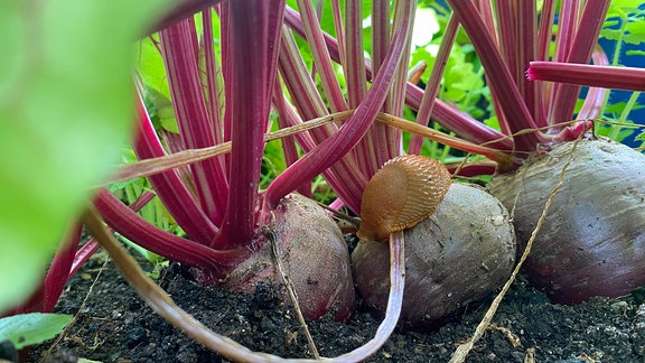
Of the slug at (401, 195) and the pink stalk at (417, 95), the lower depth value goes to the slug.
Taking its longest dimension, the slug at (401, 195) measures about 1.7 inches.
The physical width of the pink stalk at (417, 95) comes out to 0.3 inches.
